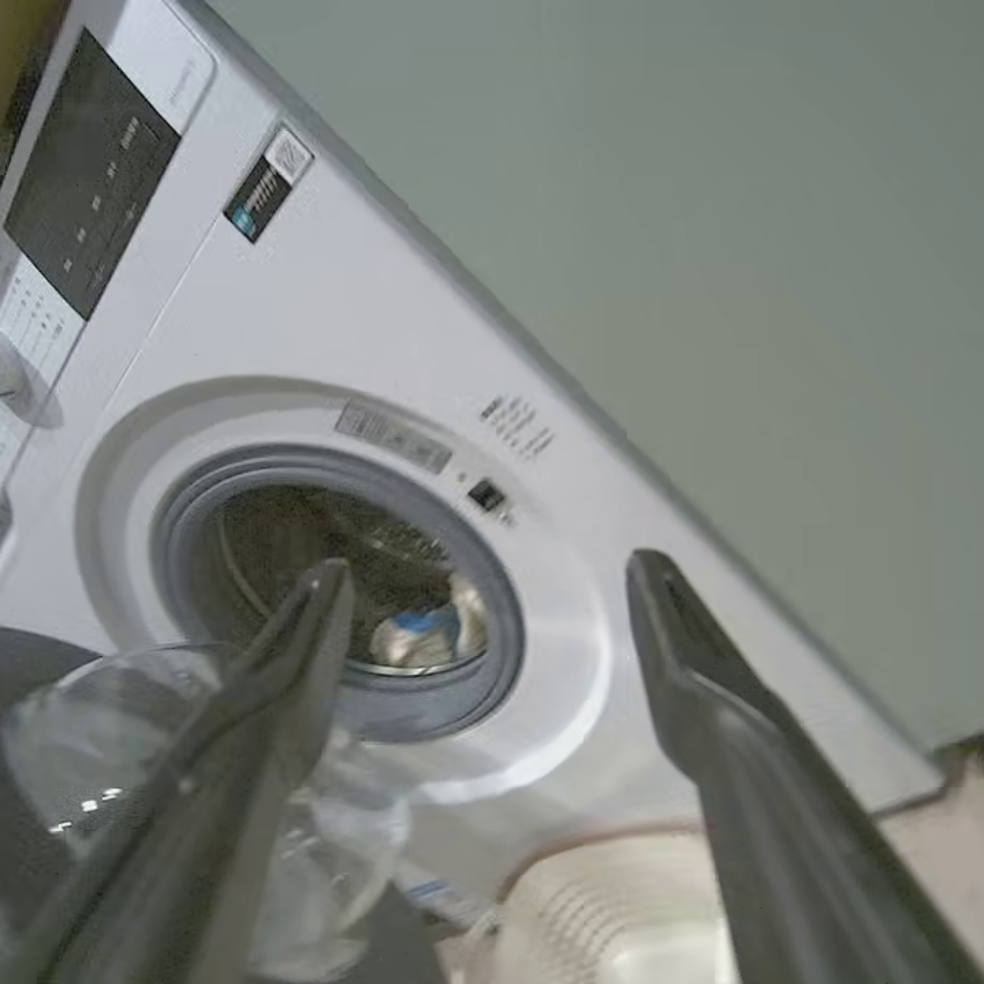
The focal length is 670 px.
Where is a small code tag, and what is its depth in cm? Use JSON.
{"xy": [365, 425], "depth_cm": 45.3}
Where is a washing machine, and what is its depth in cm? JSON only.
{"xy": [243, 398], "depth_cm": 45.6}
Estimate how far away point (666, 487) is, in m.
0.42
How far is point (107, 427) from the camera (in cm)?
49.2
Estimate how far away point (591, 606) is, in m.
0.50
